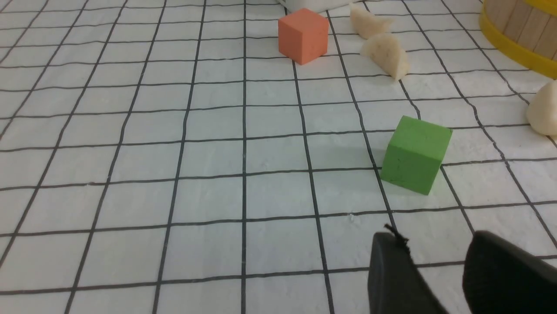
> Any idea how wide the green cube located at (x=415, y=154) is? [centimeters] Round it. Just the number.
3
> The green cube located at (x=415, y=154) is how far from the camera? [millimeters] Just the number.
257
